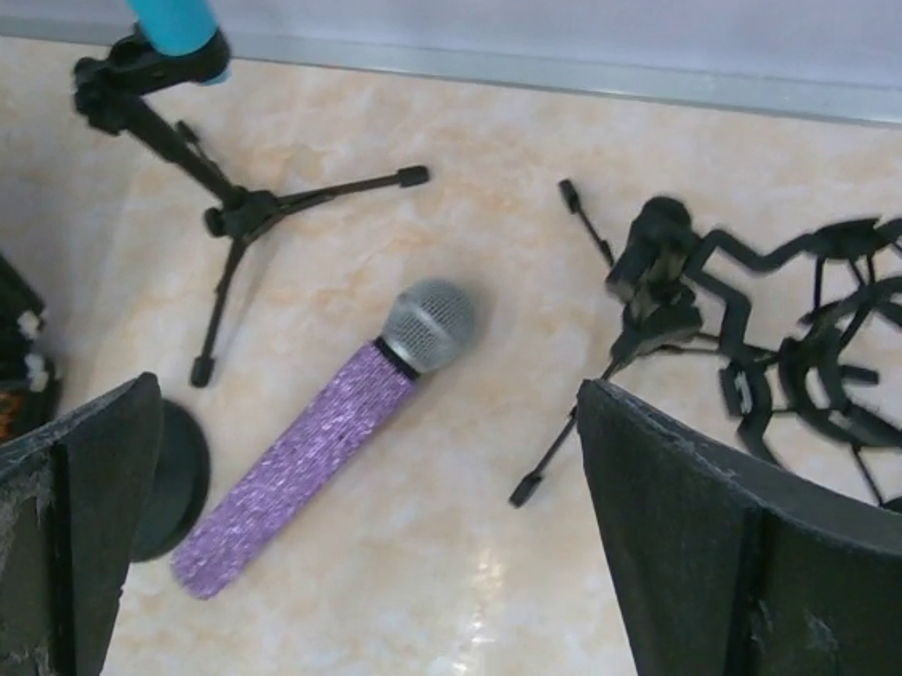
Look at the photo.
Prompt: how wide the purple mic located at column 426, row 338 is?
Options: 1.5 in | 2.4 in | 0.6 in | 1.0 in
Response: 1.5 in

Prompt: What is the true length of the purple mic located at column 426, row 338, not its size in pixels?
Options: 4.3 in | 6.3 in | 9.4 in | 14.0 in
Response: 9.4 in

Prompt: Which lies at a shorter distance from the camera: the purple mic located at column 426, row 338 or the stand located at column 138, row 71?
Options: the stand | the purple mic
Response: the stand

